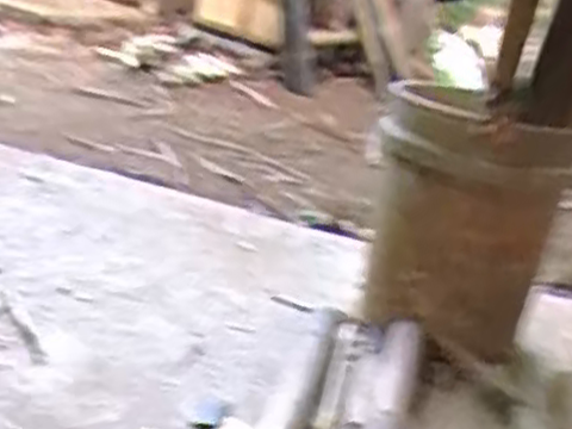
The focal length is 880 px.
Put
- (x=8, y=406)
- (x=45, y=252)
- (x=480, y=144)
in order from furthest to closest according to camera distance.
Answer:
(x=45, y=252) > (x=480, y=144) > (x=8, y=406)

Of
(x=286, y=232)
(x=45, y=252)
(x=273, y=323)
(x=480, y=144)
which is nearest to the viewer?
(x=480, y=144)

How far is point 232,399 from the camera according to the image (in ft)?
3.595

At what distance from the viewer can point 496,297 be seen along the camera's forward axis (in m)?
1.228

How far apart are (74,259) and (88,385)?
1.177 ft

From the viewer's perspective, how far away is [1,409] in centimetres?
101.3

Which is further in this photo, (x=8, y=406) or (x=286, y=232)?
(x=286, y=232)

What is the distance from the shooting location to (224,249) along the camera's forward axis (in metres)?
1.557

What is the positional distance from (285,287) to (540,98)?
487mm

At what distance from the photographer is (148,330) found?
1.232m

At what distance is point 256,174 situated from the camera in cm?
253.1

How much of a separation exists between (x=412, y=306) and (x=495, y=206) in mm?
192

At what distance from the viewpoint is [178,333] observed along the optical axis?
4.057ft

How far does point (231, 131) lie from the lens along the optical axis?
8.614ft

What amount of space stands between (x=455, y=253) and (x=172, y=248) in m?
0.533

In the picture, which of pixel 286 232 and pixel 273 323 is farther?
pixel 286 232

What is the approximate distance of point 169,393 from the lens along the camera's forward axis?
1.110 metres

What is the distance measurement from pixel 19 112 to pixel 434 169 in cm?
179.6

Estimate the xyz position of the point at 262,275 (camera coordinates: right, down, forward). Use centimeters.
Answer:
(-3.8, 10.0, 143.7)

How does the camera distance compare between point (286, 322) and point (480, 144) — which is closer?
point (480, 144)

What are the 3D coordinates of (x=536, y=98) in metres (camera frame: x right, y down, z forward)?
(0.320, -0.148, 1.144)

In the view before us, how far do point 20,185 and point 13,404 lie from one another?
0.673m

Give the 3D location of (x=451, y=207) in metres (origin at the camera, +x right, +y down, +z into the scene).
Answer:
(0.219, -0.009, 1.188)
